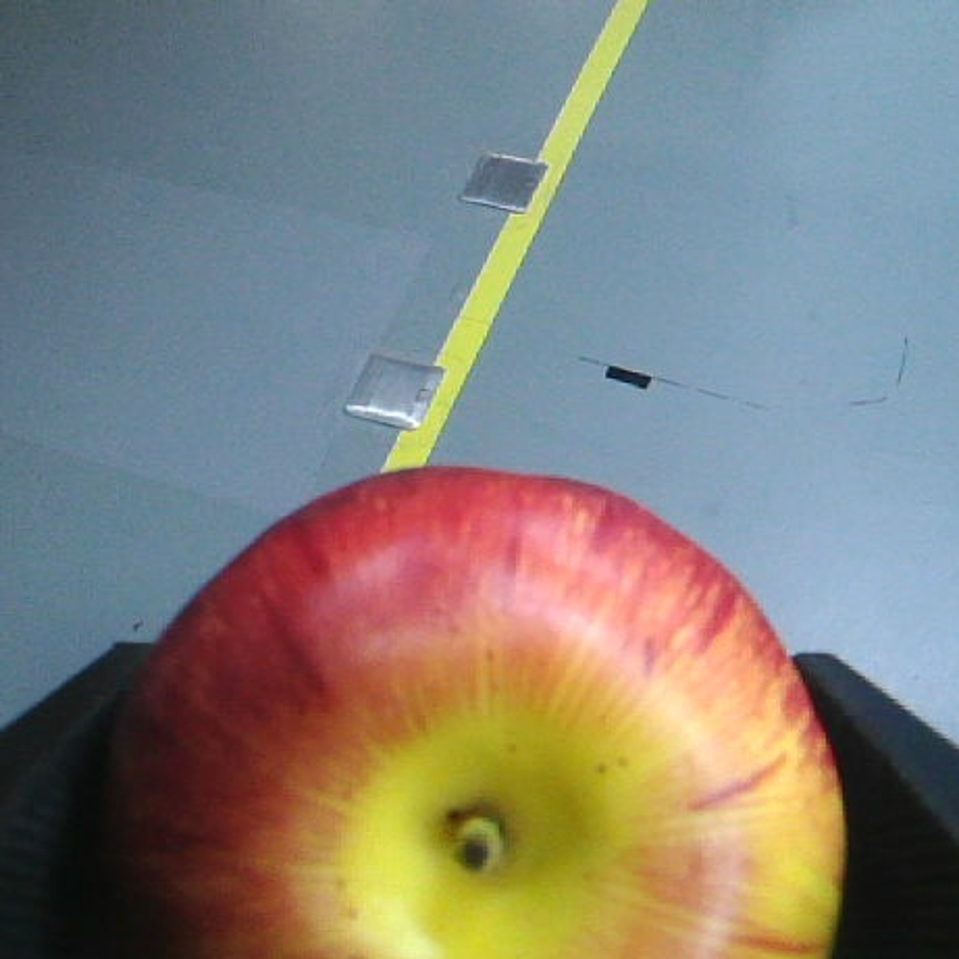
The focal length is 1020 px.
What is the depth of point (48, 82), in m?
1.946
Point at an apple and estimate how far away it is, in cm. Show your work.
Location: (475, 739)
Edges: (113, 733), (822, 733)
Size in pixels = 822 − 113 = 709 px
Real size ≈ 6.8 cm
Distance = focal length × real size ÷ size in pixels = 1020 × 6.8 ÷ 709 = 9.8 cm
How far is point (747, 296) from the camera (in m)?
1.479
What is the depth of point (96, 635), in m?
1.316
